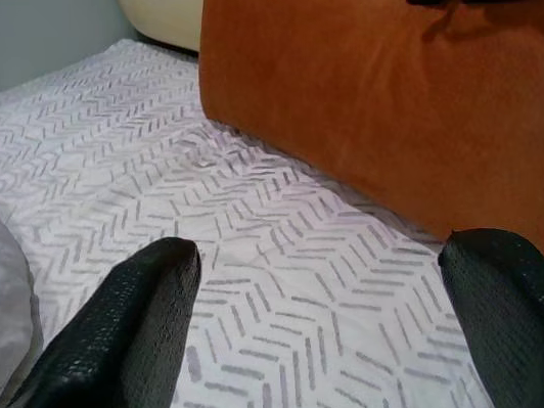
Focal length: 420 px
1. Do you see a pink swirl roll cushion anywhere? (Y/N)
N
2. Depth to the point at (422, 388), please.
26.9 centimetres
3. Point to a cushion.
(394, 93)
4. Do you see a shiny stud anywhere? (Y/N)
N
